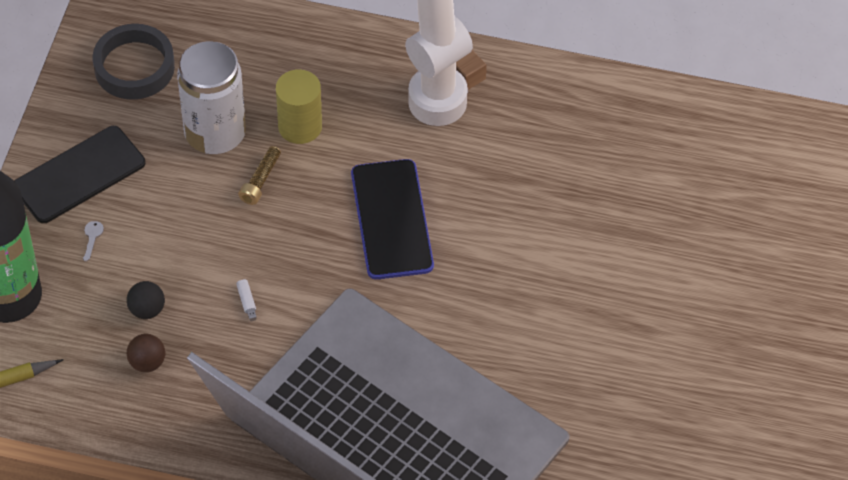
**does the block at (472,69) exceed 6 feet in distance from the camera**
yes

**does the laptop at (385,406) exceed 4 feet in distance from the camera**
yes

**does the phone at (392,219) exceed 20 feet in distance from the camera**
no

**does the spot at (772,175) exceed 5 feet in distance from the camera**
yes

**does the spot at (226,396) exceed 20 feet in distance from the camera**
no

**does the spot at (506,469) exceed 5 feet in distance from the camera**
yes

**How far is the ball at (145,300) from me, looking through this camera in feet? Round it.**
The ball at (145,300) sits about 9 feet away.

